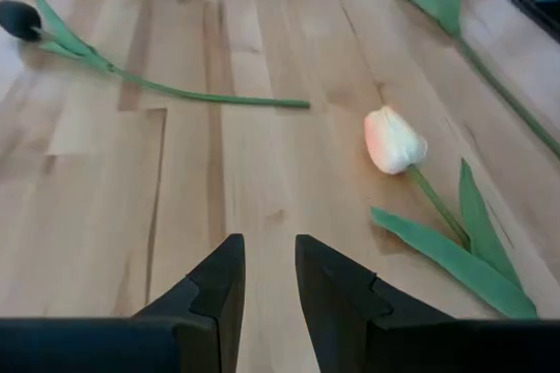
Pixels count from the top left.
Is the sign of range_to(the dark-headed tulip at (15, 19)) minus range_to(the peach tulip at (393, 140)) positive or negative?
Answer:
positive
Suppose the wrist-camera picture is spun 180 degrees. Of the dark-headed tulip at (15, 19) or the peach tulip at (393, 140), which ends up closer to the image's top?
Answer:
the peach tulip
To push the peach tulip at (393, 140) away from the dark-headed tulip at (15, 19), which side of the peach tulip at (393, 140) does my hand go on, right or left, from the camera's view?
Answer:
left
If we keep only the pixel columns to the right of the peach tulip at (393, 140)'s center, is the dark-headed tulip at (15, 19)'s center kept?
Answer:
no
